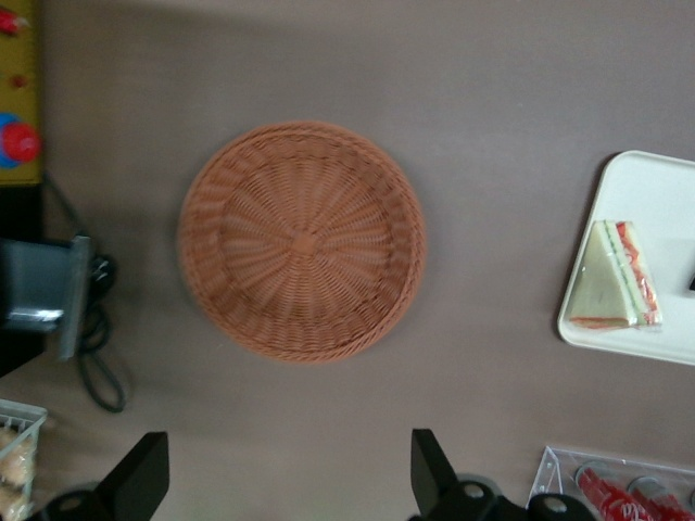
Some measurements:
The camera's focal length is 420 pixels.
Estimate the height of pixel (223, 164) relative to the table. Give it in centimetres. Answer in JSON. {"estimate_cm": 4.0}
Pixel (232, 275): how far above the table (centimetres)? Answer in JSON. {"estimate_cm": 1.6}
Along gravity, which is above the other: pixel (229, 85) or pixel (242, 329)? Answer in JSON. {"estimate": "pixel (242, 329)"}
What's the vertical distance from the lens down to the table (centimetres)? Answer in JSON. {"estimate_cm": 55.6}
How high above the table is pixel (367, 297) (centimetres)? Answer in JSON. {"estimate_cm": 1.6}
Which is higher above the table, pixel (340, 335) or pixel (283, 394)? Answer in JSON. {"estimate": "pixel (340, 335)"}
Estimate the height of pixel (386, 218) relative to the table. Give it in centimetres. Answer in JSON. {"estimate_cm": 1.6}
